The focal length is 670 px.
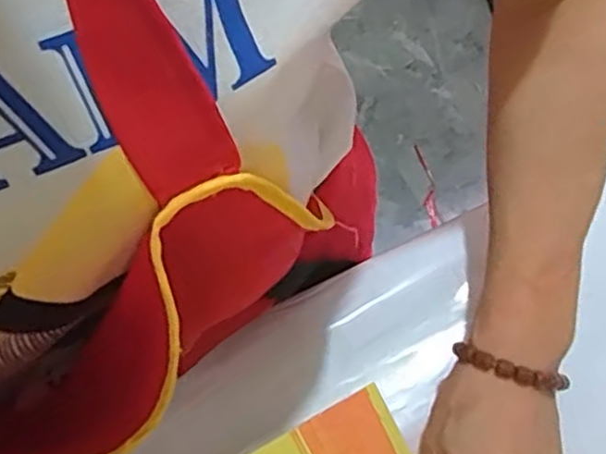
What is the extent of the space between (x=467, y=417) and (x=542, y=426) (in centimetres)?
4.0

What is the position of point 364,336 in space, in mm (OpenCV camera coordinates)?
(38, 65, 411)

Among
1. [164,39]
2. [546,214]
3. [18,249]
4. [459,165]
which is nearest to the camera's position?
[164,39]

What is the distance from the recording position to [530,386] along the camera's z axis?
31.9 cm

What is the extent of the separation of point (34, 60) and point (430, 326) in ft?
0.995

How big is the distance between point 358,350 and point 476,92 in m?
1.135

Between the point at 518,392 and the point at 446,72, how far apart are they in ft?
4.031

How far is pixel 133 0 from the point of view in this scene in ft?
0.471

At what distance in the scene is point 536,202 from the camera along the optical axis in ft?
1.014

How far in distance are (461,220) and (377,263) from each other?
61 mm

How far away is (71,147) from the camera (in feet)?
0.552

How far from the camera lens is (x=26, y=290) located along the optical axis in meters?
0.192

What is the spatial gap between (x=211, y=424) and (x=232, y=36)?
0.287 metres

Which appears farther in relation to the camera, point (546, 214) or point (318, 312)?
point (318, 312)

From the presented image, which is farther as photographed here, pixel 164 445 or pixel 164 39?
pixel 164 445

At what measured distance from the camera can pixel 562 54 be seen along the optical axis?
29.0cm

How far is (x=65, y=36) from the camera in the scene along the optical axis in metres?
0.158

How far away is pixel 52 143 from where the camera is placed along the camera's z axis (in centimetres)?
16.7

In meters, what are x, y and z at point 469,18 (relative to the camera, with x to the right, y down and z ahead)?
(0.385, -0.478, 1.483)

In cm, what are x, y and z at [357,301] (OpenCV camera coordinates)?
(3.5, 4.5, 41.4)

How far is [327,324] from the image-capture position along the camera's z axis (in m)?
0.413

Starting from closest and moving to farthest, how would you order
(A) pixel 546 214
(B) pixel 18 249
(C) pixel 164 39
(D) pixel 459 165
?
(C) pixel 164 39, (B) pixel 18 249, (A) pixel 546 214, (D) pixel 459 165

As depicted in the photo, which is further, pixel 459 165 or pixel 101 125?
pixel 459 165
